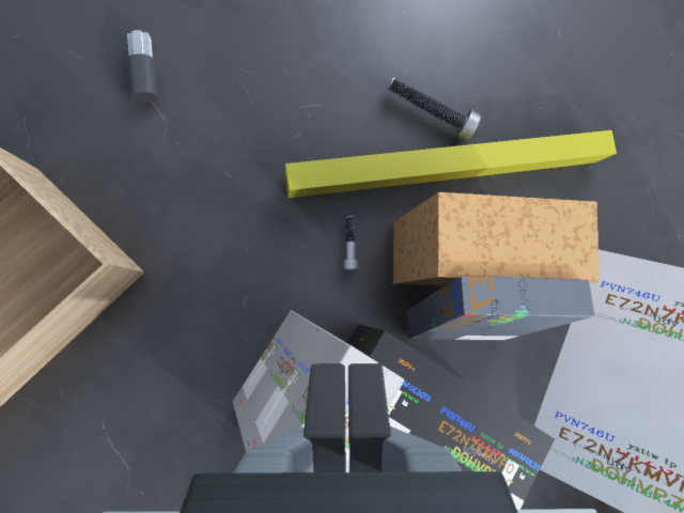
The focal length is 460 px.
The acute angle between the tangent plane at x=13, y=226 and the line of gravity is 90°.
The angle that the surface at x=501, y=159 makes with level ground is 1°.
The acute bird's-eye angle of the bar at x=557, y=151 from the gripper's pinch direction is 8°.
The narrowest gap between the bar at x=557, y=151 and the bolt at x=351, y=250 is 0.017 m.
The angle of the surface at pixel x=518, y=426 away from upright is 90°.
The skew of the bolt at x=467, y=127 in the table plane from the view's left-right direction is 26°.
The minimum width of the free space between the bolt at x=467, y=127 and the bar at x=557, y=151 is 0.006 m.
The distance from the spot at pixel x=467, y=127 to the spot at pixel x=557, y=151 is 0.060 m.
